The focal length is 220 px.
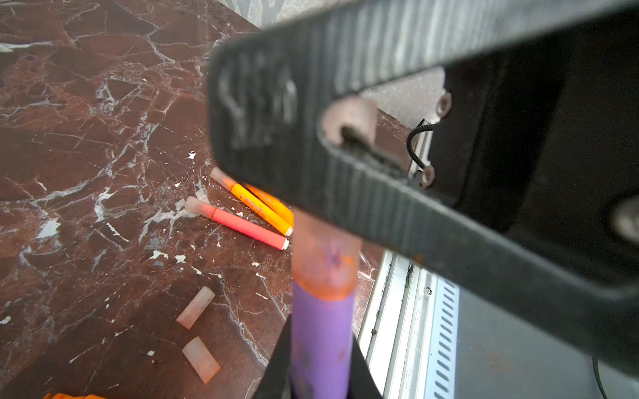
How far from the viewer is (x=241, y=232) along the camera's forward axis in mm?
282

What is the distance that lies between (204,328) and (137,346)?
0.05m

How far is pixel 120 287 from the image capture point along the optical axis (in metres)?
0.22

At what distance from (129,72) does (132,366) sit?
0.40 m

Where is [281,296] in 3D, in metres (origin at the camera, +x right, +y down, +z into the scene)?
(-0.043, 0.108, 0.263)

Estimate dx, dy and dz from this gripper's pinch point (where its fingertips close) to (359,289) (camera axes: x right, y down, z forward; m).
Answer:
(0.055, 0.063, 0.205)

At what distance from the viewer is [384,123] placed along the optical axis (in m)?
0.54

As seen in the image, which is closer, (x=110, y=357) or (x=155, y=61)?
(x=110, y=357)

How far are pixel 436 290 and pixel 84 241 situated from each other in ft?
1.44

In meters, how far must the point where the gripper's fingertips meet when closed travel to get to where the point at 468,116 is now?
0.09

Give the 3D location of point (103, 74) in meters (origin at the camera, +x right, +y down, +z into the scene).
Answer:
(-0.330, -0.177, 0.343)

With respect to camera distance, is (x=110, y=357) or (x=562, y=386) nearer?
(x=110, y=357)

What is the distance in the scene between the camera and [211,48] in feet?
1.54

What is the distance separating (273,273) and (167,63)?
15.82 inches

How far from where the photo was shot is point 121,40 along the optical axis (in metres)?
0.40

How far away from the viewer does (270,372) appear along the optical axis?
0.06 metres

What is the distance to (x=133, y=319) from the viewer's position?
0.21 meters

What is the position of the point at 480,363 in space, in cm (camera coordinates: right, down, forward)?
(21.5, 20.5, 29.8)

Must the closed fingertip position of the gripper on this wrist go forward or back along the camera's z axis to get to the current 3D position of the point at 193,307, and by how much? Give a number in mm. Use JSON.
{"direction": "forward", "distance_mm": 127}

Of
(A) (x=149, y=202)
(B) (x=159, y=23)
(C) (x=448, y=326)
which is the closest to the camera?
(A) (x=149, y=202)

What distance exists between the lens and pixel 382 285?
0.32 meters

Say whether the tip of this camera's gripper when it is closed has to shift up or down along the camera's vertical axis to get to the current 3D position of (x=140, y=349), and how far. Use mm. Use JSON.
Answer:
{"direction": "down", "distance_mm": 77}

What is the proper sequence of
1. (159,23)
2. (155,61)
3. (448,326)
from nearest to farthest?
(448,326) < (155,61) < (159,23)

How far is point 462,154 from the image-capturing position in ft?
0.20

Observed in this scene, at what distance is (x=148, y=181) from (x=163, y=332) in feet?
0.55

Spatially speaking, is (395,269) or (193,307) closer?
(193,307)

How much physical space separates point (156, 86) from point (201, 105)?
74 millimetres
